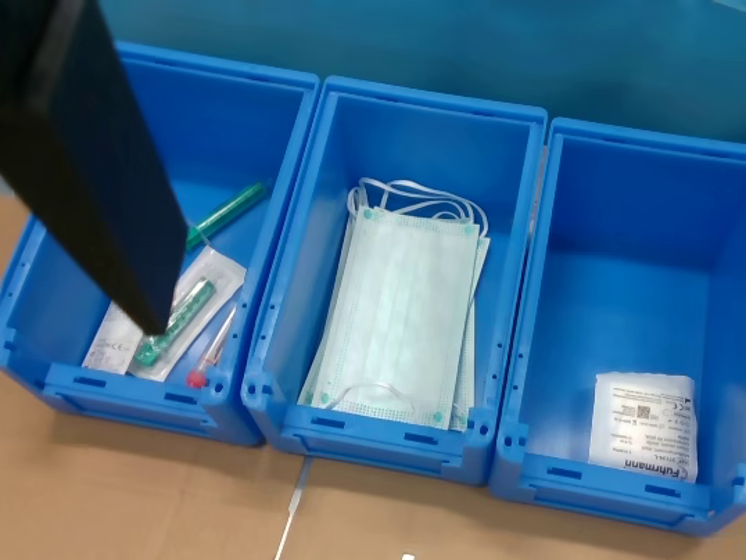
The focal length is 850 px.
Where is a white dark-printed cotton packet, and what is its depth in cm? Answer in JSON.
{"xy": [639, 420], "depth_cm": 57.4}
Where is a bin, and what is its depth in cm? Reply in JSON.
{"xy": [645, 320], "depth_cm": 63.9}
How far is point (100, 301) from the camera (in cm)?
61.8
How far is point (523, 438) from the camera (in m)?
0.484
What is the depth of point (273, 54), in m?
0.669
